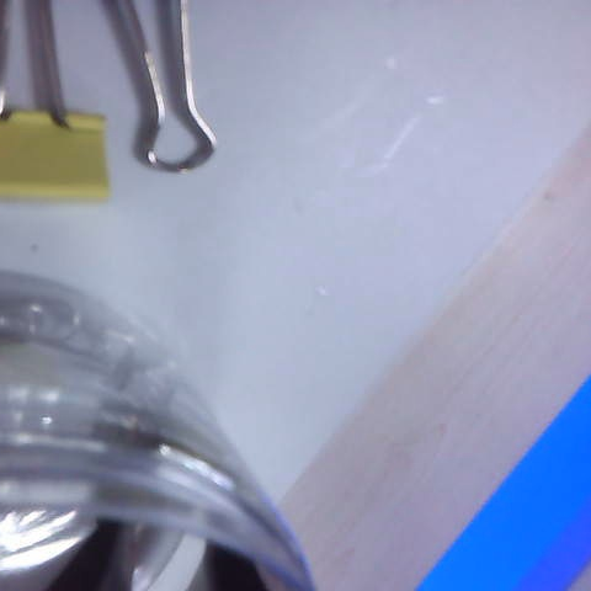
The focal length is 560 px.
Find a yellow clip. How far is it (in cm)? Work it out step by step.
Pixel: (24, 154)
Edges: (26, 197), (30, 110)
Apparent size = √((30 − 26)² + (197 − 110)²) = 87 px
Physical size ≈ 1.6 cm
Distance = focal length × physical size / apparent size = 560 × 1.6 / 87 = 10.3 cm
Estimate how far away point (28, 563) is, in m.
0.142
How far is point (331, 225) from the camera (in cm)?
12.9
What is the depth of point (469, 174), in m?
0.138
